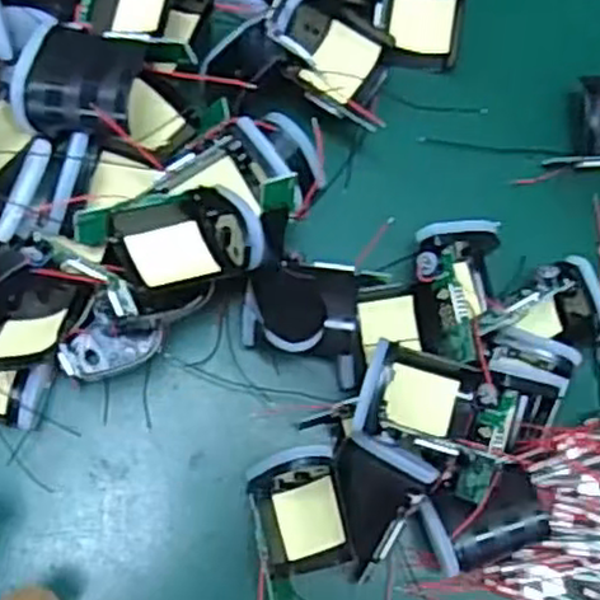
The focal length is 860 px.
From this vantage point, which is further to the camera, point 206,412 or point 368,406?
point 206,412

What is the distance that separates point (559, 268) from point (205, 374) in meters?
0.14

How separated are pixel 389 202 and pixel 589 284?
0.08 meters

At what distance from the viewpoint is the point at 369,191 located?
355 mm

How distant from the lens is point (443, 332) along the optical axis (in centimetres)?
32.5

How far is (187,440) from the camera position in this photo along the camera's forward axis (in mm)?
329

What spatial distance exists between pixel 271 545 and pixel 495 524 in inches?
3.23

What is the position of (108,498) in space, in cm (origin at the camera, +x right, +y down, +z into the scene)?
(-7.3, 7.6, 32.2)

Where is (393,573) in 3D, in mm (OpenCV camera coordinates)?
(36, 105, 321)

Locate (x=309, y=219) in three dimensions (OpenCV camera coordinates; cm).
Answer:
(0.4, -3.1, 34.7)

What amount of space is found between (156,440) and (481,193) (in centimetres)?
16.5

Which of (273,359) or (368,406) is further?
(273,359)

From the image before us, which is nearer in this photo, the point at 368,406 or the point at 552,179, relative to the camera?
the point at 368,406

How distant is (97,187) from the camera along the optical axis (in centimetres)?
30.5

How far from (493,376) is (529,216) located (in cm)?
8.2

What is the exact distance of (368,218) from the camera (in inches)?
13.80

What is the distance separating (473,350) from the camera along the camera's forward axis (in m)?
0.32

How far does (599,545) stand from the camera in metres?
0.33

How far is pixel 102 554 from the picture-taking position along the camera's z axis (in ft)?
1.05

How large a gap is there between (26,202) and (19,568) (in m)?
0.13

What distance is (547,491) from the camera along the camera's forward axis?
13.24 inches
